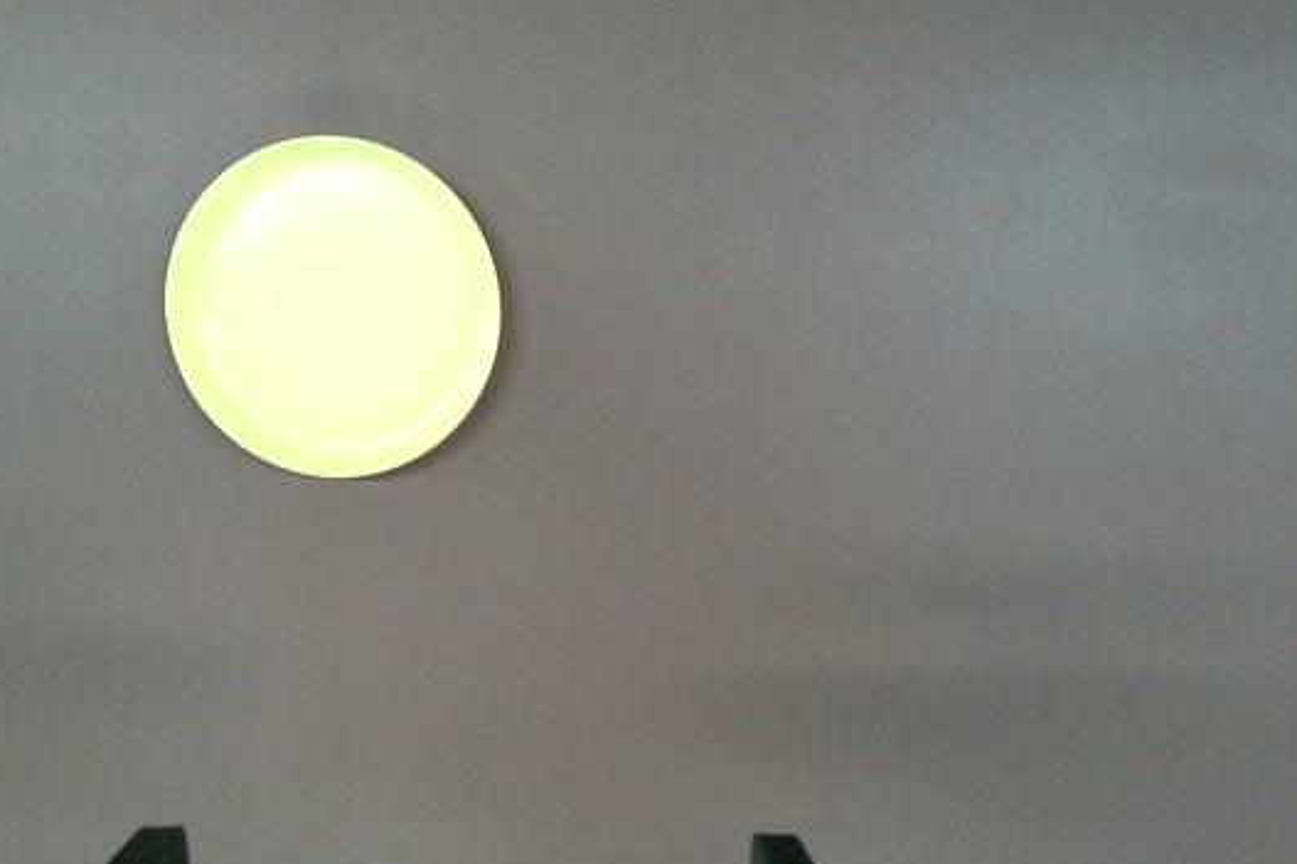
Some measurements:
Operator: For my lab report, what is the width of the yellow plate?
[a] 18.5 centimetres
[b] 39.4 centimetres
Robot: a
